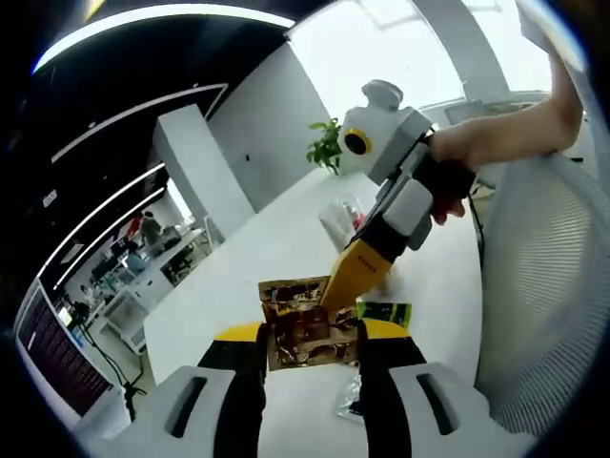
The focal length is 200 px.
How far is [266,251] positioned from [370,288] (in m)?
0.64

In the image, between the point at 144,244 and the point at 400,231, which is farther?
the point at 144,244

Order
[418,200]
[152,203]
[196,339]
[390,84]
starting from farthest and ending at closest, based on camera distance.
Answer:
[152,203] → [196,339] → [390,84] → [418,200]

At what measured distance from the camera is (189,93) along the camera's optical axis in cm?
215.0

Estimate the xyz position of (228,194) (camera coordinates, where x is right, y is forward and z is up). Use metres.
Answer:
(-1.238, 2.883, 0.526)

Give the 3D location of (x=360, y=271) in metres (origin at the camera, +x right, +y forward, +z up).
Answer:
(0.029, 0.111, -0.024)

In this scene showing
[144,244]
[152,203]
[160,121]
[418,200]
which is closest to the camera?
[418,200]

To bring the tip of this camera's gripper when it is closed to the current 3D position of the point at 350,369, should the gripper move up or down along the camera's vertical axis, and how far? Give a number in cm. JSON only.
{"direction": "down", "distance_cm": 14.5}

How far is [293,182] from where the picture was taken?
3216mm

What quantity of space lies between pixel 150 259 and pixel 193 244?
92.7 centimetres

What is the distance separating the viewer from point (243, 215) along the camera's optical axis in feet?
10.03

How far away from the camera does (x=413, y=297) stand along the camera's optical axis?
279 mm

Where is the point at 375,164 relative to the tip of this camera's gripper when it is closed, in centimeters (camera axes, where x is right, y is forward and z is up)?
(6.0, 4.0, 10.6)

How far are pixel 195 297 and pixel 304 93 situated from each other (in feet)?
8.82

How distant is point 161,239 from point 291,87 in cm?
313.8

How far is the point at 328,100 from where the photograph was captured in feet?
7.36

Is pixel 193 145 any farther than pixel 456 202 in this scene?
Yes

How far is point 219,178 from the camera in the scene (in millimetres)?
2780

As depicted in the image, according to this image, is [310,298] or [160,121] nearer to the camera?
[310,298]

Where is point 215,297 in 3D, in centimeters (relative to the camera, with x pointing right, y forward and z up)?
(-30.5, 58.3, -22.3)

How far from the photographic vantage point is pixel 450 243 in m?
0.32

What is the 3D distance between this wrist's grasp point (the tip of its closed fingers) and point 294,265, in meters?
0.42

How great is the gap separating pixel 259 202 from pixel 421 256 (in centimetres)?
372.6

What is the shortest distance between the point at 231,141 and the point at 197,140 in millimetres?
875

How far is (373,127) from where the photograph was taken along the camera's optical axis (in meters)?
0.14

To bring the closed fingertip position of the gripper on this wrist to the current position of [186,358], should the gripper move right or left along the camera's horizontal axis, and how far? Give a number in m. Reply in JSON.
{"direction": "left", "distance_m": 0.312}

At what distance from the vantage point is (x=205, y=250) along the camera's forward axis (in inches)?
120.40
